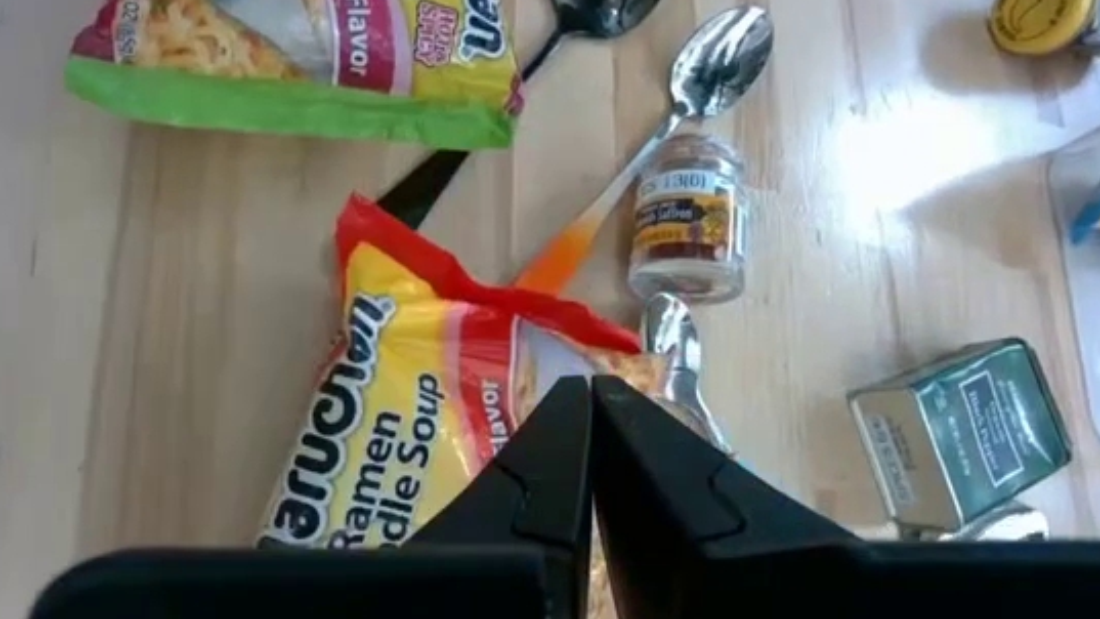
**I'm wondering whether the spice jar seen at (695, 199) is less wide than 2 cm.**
nope

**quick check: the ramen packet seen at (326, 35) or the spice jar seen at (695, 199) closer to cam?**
the ramen packet

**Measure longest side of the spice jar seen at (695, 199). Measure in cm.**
6.1 cm

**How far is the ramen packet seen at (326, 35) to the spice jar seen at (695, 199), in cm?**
12.9 cm

